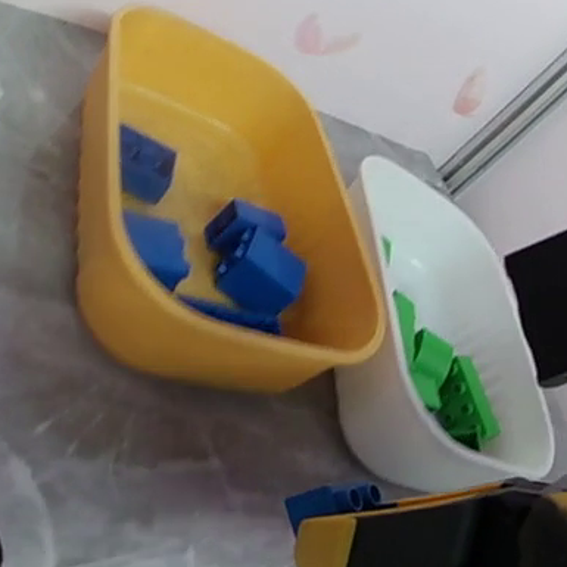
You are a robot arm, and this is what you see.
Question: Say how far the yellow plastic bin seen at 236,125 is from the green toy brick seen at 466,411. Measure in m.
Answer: 0.265

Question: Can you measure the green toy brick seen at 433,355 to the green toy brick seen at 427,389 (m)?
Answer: 0.024

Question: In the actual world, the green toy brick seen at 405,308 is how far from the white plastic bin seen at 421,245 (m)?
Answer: 0.116

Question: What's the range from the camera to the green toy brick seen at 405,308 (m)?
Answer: 0.412

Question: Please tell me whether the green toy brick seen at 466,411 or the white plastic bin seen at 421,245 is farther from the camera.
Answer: white plastic bin

